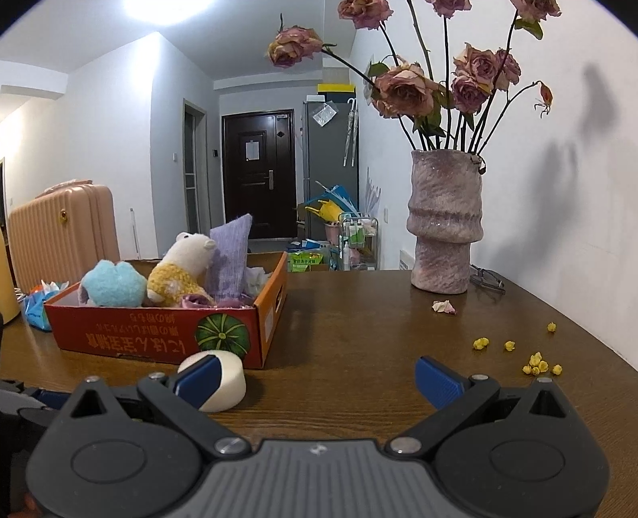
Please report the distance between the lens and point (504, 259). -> 580mm
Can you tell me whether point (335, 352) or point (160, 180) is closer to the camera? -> point (335, 352)
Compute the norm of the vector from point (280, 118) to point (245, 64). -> 1121mm
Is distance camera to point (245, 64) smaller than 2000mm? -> no
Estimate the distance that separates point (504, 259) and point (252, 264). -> 535mm
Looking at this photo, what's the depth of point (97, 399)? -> 64mm
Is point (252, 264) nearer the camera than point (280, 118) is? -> yes
